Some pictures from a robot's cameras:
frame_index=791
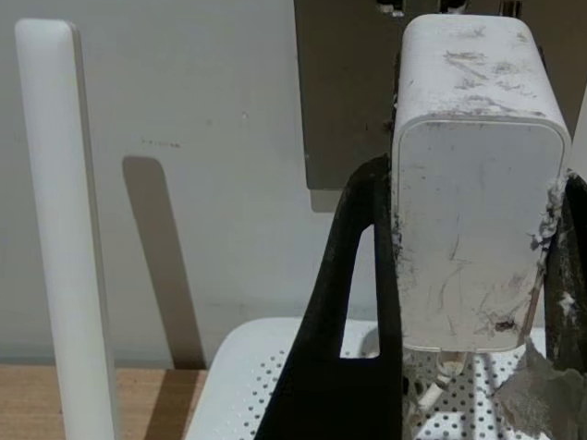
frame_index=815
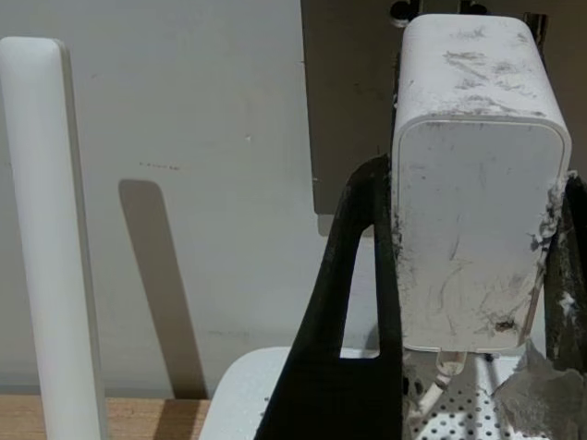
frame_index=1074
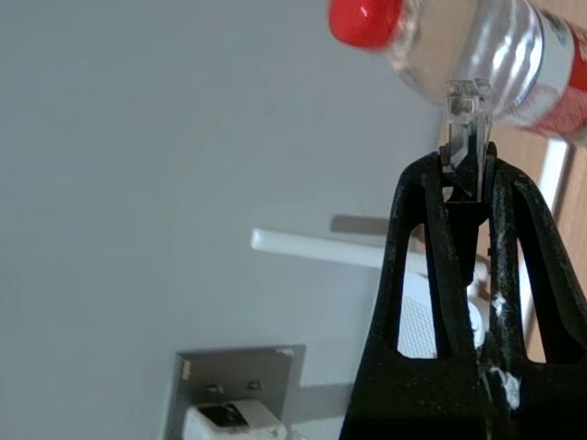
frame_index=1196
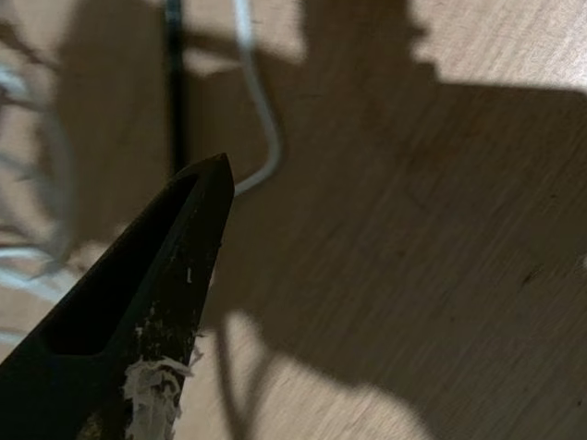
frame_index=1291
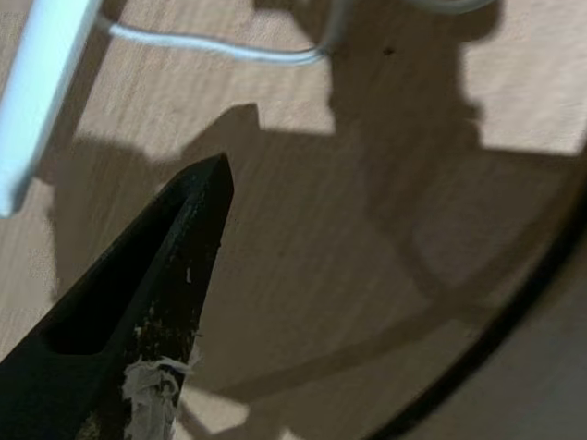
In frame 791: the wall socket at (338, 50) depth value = 177 millimetres
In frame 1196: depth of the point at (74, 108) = 239 millimetres
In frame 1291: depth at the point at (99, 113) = 204 millimetres
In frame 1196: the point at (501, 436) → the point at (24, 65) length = 224 millimetres
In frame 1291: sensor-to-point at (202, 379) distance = 217 millimetres
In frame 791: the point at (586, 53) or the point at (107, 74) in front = the point at (586, 53)
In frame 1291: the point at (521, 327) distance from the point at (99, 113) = 146 millimetres
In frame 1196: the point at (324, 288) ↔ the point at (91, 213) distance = 97 millimetres
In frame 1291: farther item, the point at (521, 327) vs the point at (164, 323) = the point at (521, 327)
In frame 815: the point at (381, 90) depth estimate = 165 millimetres
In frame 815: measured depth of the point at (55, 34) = 188 millimetres
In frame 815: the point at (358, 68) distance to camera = 163 millimetres
